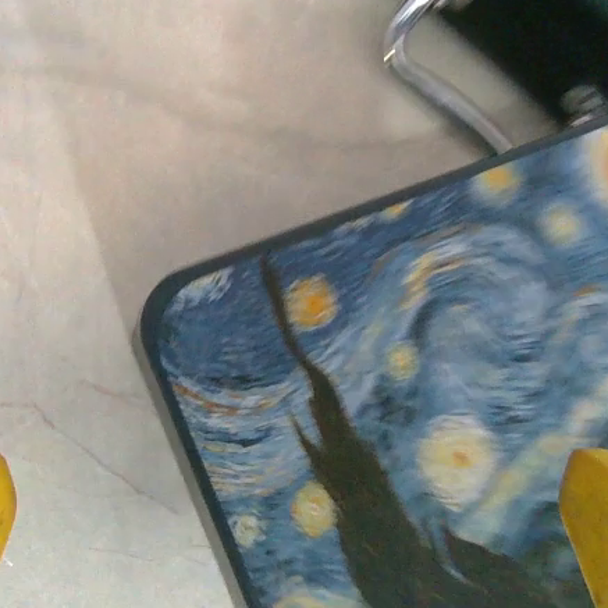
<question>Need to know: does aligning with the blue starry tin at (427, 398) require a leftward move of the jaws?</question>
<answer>no</answer>
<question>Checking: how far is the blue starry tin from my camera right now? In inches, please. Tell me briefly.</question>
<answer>Roughly 5.4 inches.</answer>
